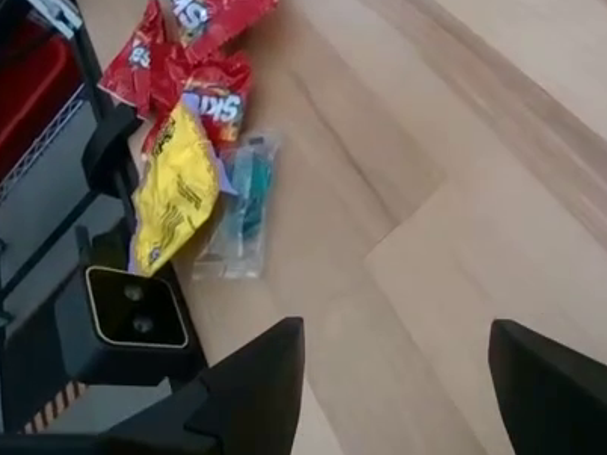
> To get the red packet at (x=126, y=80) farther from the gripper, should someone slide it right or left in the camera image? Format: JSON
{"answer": "left"}
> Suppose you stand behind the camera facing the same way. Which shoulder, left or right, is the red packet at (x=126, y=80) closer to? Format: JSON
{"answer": "left"}
